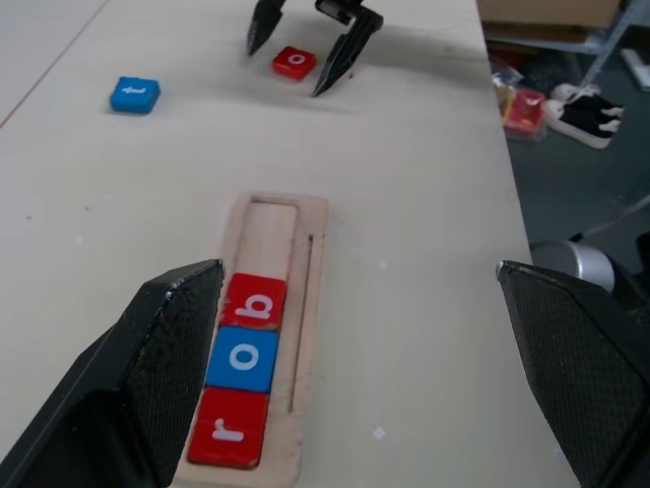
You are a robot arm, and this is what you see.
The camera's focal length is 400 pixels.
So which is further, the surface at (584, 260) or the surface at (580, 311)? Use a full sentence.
Depth comparison of the surface at (584, 260) and the surface at (580, 311): the farther is the surface at (584, 260).
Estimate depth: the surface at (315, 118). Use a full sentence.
By my estimate, the surface at (315, 118) is 315 mm from the camera.
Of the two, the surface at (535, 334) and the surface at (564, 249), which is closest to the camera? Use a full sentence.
In this photo, of the surface at (535, 334) and the surface at (564, 249), the one closer to the camera is the surface at (535, 334).
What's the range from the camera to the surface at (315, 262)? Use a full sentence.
The surface at (315, 262) lies at roughly 238 mm from the camera.
